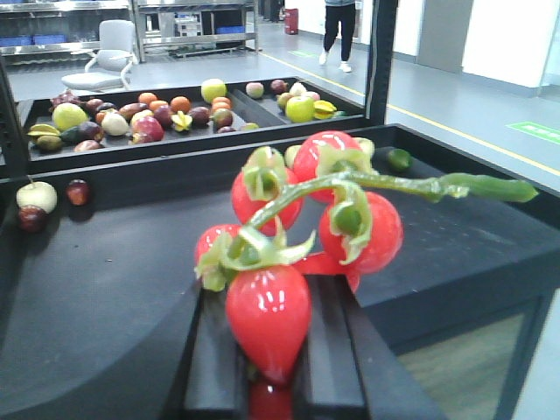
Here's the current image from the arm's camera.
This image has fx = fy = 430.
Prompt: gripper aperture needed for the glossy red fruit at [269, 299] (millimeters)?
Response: 16 millimeters

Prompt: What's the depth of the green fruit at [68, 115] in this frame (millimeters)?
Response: 1493 millimeters

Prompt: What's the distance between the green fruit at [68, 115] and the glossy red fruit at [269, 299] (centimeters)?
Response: 159.0 centimeters

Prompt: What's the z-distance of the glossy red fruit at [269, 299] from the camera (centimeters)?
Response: 8.8 centimeters

